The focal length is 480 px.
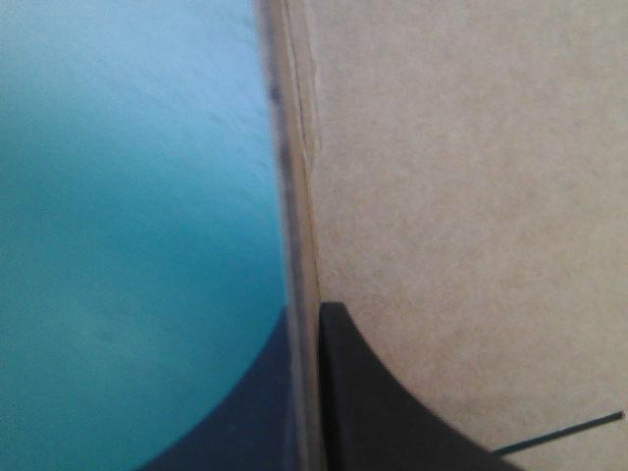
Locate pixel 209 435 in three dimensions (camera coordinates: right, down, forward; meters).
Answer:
(-0.014, 0.031, 0.067)

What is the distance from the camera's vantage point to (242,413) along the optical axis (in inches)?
2.87

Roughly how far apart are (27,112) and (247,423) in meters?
0.250

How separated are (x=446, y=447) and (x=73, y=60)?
0.262m

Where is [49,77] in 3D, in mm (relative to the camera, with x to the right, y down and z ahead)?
(-137, -70, 257)

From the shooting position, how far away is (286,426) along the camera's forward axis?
0.225ft

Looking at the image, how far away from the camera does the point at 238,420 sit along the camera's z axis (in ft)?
0.233

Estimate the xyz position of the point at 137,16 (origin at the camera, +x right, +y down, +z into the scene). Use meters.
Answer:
(-0.088, -0.099, 0.249)

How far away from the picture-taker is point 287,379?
0.083m

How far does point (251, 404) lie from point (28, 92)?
0.816 feet

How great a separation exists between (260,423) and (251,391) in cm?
1.0

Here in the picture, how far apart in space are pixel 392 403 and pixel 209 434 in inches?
1.08

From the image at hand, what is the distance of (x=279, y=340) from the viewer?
0.097 meters

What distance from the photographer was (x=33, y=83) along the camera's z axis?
0.259 meters

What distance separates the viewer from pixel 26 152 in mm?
259

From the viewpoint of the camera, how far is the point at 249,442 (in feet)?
0.213

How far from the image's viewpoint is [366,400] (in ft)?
0.248
